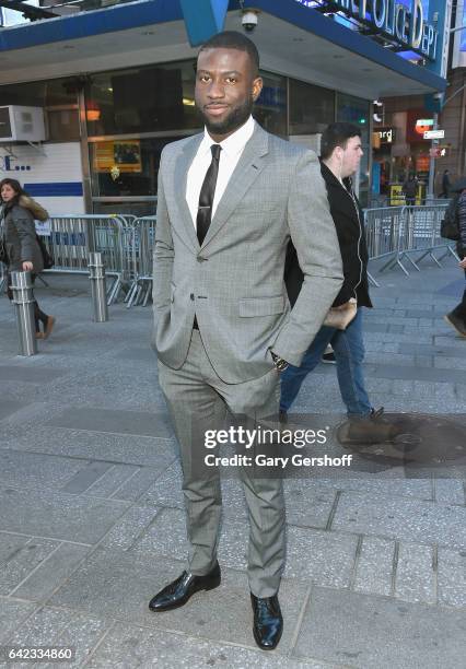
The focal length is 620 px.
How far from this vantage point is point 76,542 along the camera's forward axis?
3.04m

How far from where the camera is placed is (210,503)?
2.49m

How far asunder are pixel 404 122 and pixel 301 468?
125 feet

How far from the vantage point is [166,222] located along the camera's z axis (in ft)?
7.88

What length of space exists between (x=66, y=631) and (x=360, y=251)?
2684 mm

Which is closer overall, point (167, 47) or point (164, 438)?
point (164, 438)

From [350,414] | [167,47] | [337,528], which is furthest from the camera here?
[167,47]

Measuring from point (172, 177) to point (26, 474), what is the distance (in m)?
2.33

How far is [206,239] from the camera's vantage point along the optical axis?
6.98 feet

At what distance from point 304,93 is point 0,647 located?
40.6 ft

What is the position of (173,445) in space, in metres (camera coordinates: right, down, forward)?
(-0.40, 0.74, 4.14)

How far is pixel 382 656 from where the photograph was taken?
228cm

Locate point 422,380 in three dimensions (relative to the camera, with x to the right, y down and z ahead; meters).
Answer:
(1.66, 0.41, 5.41)

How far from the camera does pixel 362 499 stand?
11.2ft

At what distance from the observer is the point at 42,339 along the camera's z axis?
7.08 m

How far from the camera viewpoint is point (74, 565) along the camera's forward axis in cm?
286

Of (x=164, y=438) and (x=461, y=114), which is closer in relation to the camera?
(x=164, y=438)

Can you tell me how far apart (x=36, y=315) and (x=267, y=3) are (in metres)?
4.64

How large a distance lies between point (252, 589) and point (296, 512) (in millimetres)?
936

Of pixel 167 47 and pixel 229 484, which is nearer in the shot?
pixel 229 484

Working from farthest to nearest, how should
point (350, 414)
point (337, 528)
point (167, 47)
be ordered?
point (167, 47) > point (350, 414) > point (337, 528)

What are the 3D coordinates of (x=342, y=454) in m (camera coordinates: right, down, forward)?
(0.71, 0.77, 4.00)

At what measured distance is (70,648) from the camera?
235cm
